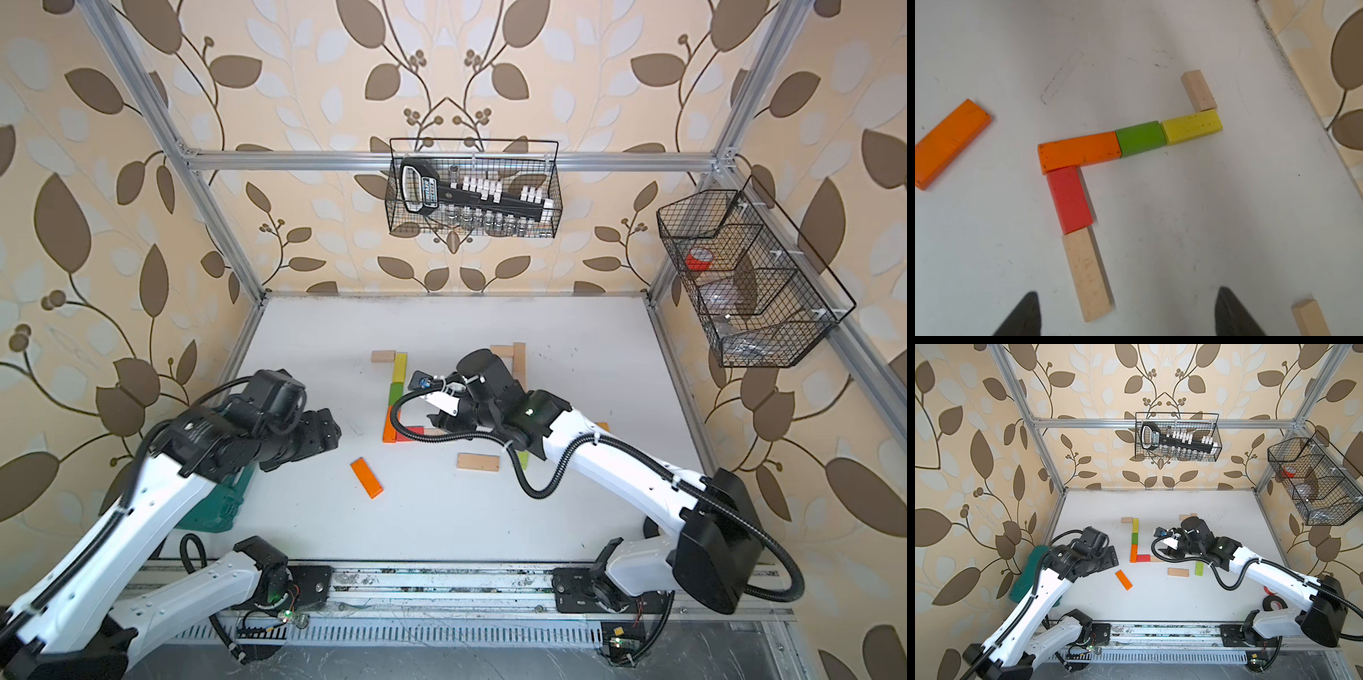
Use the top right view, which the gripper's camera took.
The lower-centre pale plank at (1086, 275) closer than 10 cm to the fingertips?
no
